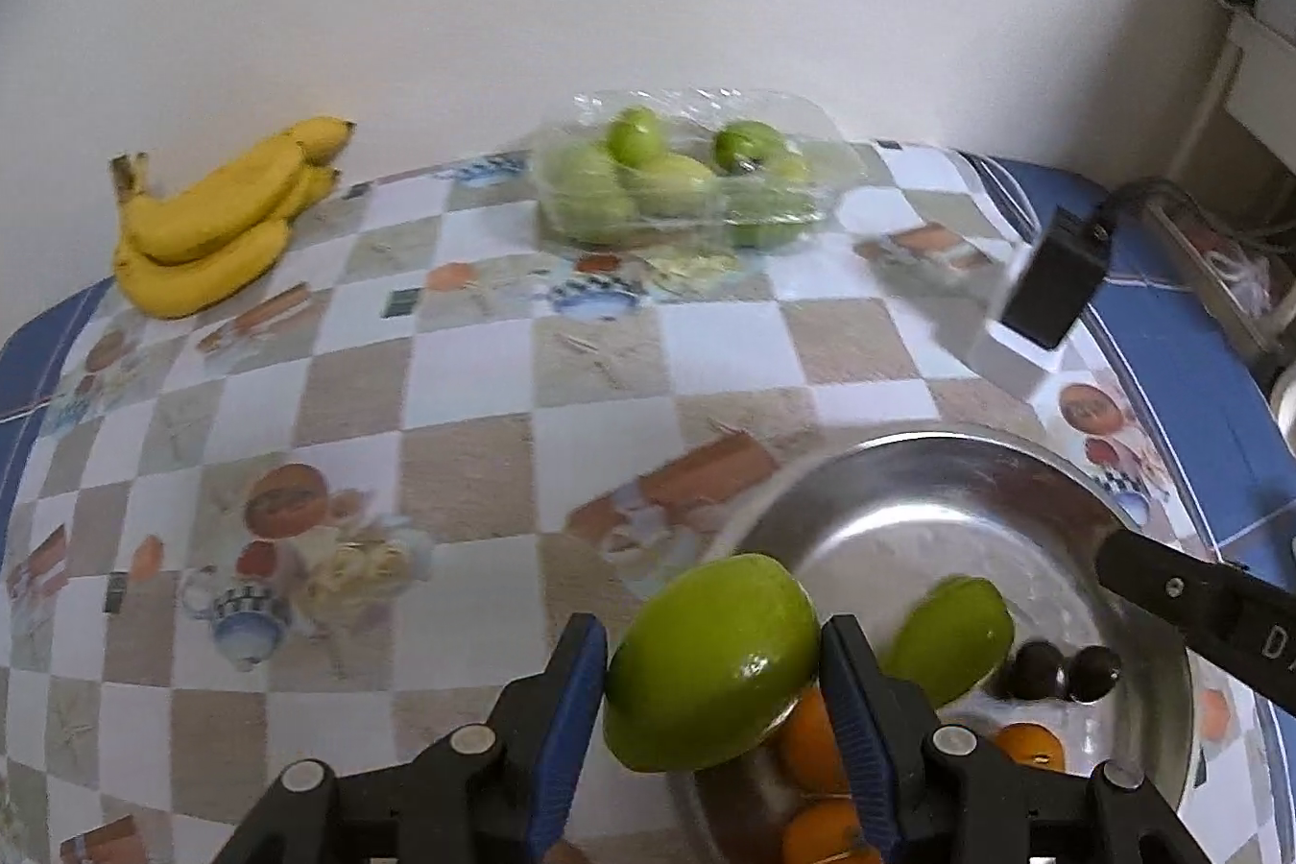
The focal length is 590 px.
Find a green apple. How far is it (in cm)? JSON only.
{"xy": [719, 652], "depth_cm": 10.9}
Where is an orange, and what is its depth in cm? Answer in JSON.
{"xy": [826, 852], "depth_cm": 15.7}
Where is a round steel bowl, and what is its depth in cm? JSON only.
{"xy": [874, 522], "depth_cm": 24.7}
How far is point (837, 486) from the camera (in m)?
0.235
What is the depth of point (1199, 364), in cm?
34.0
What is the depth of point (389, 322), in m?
0.292
